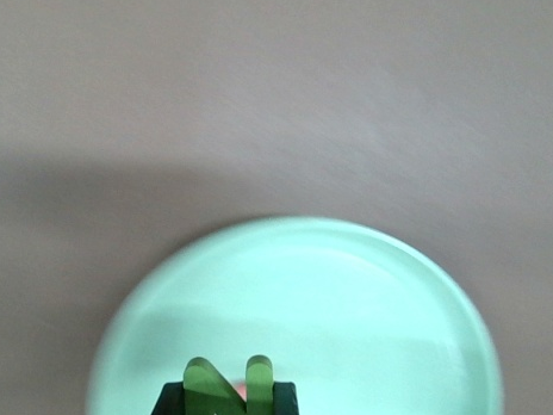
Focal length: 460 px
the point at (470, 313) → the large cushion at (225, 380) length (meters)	No large cushion in view
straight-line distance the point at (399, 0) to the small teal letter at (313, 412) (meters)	Not found
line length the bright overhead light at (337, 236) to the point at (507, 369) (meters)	Not visible
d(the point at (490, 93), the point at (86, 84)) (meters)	0.199
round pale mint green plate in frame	True
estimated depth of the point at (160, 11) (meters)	0.221
